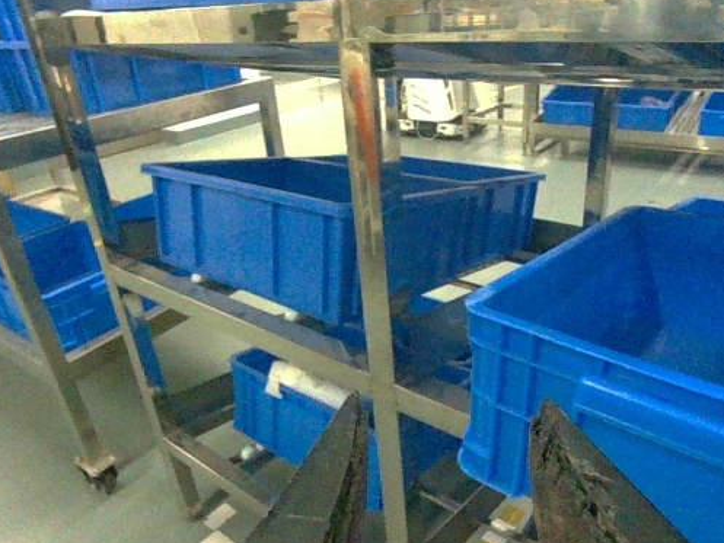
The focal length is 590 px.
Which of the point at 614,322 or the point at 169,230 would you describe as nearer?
the point at 614,322

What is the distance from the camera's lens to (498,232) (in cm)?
117.0

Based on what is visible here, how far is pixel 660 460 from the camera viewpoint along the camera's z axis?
0.38m

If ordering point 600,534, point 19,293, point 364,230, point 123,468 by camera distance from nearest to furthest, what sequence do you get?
point 600,534 → point 364,230 → point 19,293 → point 123,468

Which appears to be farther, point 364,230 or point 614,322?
point 614,322

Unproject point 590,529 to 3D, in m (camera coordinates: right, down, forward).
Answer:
(0.028, 0.032, 0.070)

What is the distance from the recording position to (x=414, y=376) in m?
0.69

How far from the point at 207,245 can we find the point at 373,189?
0.45 meters

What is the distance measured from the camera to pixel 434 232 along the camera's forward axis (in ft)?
3.07

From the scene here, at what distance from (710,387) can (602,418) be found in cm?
7.1

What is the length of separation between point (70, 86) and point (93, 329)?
645 millimetres

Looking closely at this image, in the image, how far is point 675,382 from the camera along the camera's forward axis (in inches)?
13.90

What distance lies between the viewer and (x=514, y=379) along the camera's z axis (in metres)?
0.45

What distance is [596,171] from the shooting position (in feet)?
3.77

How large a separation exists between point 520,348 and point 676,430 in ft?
0.39

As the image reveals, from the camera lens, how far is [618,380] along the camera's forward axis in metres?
0.38

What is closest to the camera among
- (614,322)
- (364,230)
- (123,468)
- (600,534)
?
(600,534)

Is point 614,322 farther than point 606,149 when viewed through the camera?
No

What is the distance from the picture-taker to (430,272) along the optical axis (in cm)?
95.9

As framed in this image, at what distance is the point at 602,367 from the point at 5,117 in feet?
5.22

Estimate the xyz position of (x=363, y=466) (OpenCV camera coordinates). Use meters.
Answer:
(0.000, 0.029, 0.086)

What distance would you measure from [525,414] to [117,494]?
136.1 cm

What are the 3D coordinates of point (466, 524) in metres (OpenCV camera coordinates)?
(0.184, 0.446, 1.006)
